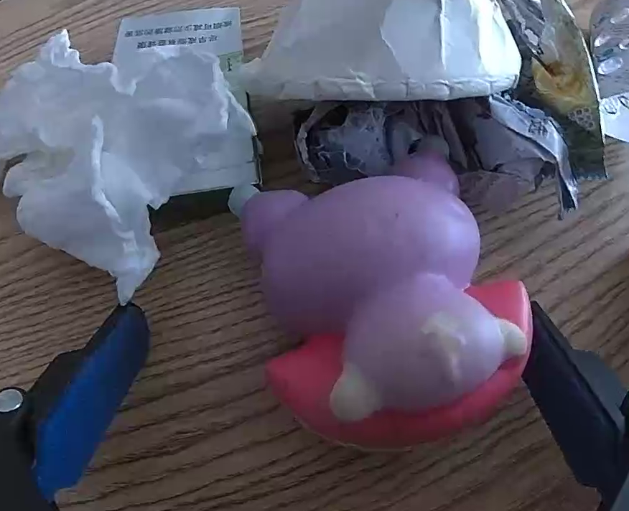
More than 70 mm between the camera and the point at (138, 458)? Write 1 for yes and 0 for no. 1
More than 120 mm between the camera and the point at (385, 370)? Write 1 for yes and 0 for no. 0
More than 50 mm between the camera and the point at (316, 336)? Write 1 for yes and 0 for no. 1
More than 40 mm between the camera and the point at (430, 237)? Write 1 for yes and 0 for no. 1
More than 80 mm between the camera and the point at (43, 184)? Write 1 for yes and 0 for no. 1
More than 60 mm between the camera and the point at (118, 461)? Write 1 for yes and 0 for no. 1
